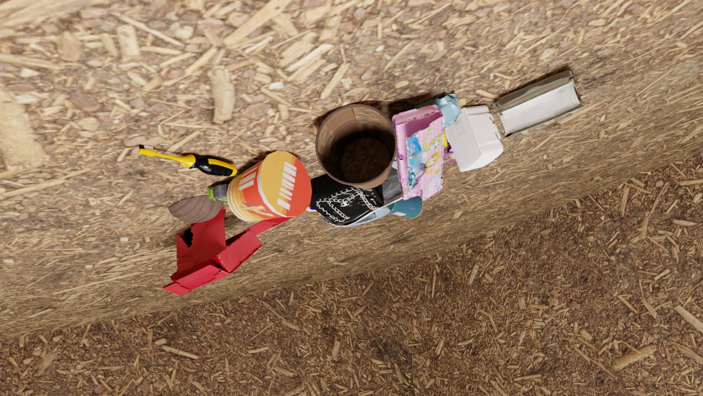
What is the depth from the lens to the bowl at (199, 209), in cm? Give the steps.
Opposite edges: (170, 212), (223, 203)
Actual span across the view ~ 11.9 cm
Span in pixels = sqrt((223 - 170)**2 + (212 - 203)**2) = 54 px
Focal length ~ 500 px
Depth = focal length * actual span / span in pixels = 500 * 11.9 / 54 = 110.2 cm
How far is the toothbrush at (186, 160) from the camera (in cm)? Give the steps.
Opposite edges: (138, 150), (237, 170)
Actual span across the view ~ 16.8 cm
Span in pixels = sqrt((237 - 138)**2 + (170 - 150)**2) = 101 px
Depth = focal length * actual span / span in pixels = 500 * 16.8 / 101 = 83.2 cm
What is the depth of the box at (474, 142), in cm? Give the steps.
Opposite edges: (462, 107), (486, 165)
Actual span across the view ~ 12.2 cm
Span in pixels = sqrt((486 - 462)**2 + (165 - 107)**2) = 63 px
Depth = focal length * actual span / span in pixels = 500 * 12.2 / 63 = 96.8 cm
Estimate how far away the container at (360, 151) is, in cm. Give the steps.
Opposite edges: (359, 103), (359, 187)
Actual span across the view ~ 14.8 cm
Span in pixels = 187 - 103 = 84 px
Depth = focal length * actual span / span in pixels = 500 * 14.8 / 84 = 88.1 cm
